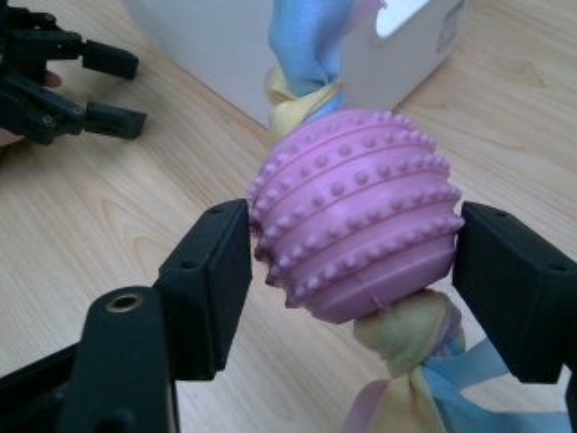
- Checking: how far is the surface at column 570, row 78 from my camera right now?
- The depth is 27.8 cm.
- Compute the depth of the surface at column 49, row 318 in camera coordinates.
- Estimated at 26.1 cm.
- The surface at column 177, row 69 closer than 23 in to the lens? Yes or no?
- Yes.
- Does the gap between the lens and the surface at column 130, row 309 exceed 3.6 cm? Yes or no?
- Yes.
